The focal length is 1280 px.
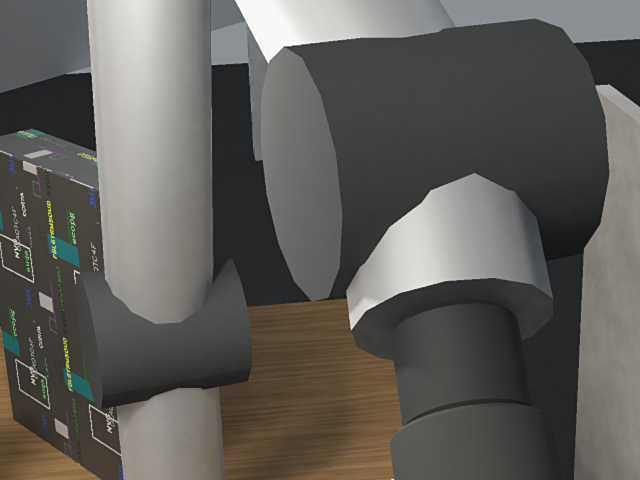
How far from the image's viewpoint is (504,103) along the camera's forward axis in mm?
455

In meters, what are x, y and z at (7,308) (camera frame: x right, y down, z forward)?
(-0.273, 0.060, 1.120)

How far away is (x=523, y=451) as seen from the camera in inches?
16.25

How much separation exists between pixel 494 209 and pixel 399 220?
3.3 cm

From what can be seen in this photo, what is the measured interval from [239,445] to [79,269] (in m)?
0.23

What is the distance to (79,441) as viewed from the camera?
1085 millimetres

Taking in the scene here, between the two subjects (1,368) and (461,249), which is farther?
(1,368)

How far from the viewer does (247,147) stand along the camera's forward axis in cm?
443.1

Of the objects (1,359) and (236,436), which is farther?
(1,359)

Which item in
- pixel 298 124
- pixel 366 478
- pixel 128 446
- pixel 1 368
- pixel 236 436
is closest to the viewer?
pixel 298 124

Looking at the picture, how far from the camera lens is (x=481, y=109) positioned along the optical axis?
45.2 cm

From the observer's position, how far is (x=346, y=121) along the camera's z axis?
437 millimetres

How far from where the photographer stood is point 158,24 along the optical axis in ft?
2.42

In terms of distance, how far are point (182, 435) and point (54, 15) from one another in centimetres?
476.1

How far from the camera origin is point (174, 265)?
0.83 metres

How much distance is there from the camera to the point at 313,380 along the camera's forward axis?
4.031ft

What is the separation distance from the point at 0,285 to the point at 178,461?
30.7 centimetres

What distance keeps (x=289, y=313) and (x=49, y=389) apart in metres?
0.34

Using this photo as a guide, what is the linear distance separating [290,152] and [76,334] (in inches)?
23.37

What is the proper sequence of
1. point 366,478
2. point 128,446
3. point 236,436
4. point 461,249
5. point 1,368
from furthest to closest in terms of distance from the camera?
point 1,368 → point 236,436 → point 366,478 → point 128,446 → point 461,249

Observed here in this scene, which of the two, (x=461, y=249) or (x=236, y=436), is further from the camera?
(x=236, y=436)

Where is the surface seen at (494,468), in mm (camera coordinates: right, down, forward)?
(55, 73, 407)

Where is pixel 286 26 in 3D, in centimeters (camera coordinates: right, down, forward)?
(-1.3, -8.4, 50.3)
